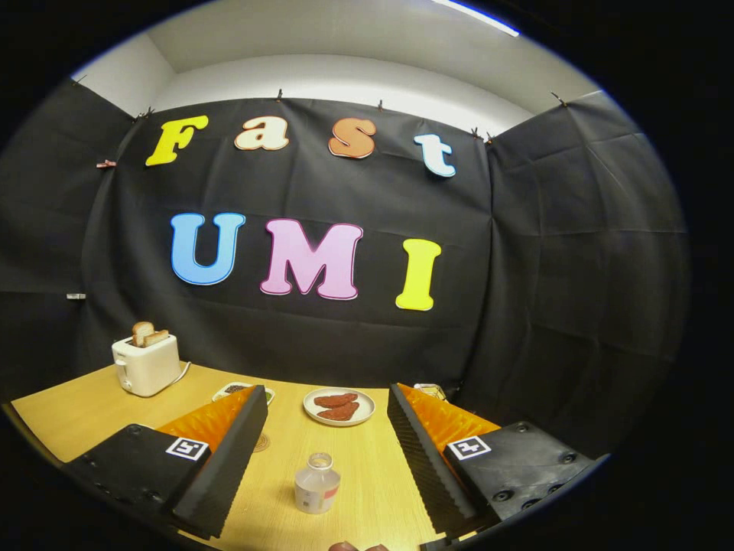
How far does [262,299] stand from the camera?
820 millimetres

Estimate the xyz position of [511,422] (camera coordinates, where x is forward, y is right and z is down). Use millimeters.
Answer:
(673, 582, 616)

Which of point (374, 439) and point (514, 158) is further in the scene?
point (514, 158)

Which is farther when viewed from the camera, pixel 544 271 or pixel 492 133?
pixel 492 133

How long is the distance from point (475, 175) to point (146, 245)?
4.952 feet

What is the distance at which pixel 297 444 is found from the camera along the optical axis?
1.315 feet

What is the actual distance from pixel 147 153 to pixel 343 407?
1.512m

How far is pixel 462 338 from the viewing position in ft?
3.167

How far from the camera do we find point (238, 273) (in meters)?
0.807

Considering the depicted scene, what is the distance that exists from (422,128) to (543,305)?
1.032 meters

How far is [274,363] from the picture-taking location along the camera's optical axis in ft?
2.674

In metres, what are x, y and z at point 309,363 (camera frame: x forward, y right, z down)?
(0.840, -0.202, 0.365)

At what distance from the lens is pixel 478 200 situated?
3.364 feet

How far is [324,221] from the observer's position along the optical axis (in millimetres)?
883

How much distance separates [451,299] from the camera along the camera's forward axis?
959mm

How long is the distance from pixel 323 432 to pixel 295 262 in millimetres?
627

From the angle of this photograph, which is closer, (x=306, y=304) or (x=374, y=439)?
(x=374, y=439)
